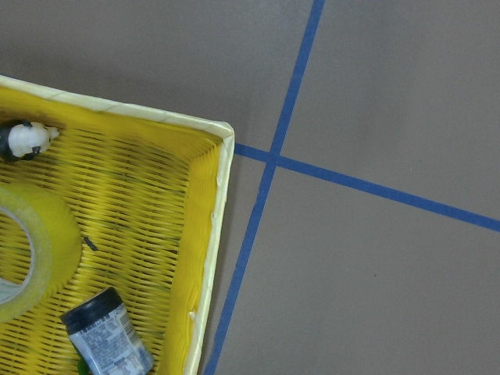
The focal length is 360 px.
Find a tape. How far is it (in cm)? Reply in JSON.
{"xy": [48, 222], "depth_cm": 29.0}
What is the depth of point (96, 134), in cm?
32.7
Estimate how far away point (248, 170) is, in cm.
34.0
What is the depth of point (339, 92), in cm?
33.8
